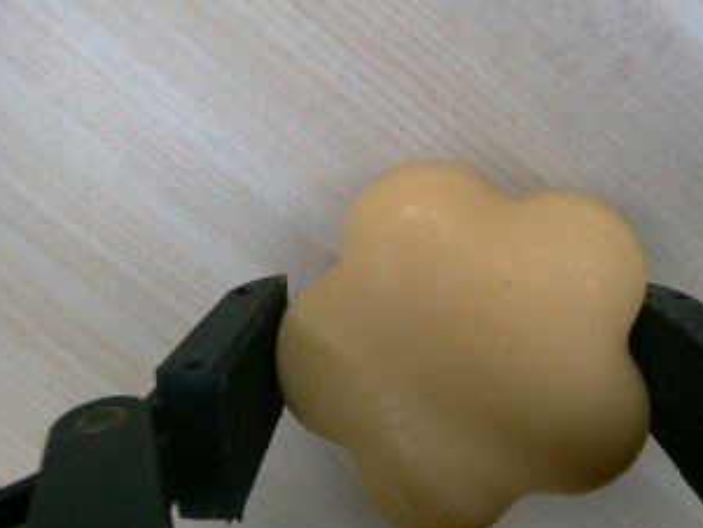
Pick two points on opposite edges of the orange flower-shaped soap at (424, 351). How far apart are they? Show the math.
Physical span: about 5.2 cm
Edge pixels: (279, 351), (627, 351)
Apparent span = 627 - 279 = 348 px
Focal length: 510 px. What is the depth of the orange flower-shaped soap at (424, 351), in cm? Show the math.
Depth = focal length * physical span / apparent span = 510 * 5.2 / 348 = 7.6 cm
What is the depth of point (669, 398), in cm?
7.9
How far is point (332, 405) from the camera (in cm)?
7.4
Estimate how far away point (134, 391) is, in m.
0.126
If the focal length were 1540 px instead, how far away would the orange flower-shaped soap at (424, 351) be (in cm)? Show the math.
Depth = focal length * physical span / apparent span = 1540 * 5.2 / 348 = 23.0 cm
